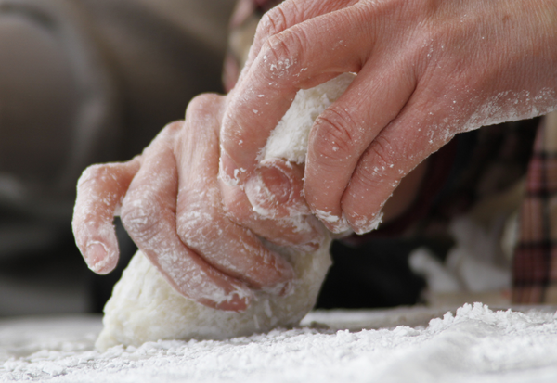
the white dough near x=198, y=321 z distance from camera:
29.4 cm.
